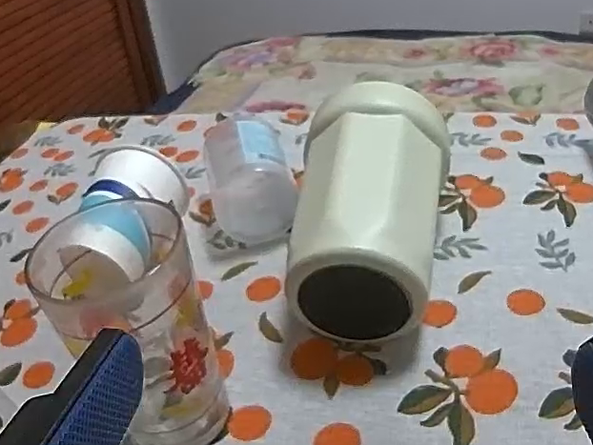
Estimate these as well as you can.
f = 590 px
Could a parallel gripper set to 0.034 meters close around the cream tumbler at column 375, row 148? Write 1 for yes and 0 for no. 0
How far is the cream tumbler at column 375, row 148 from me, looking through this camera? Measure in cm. About 30.9 centimeters from the camera.
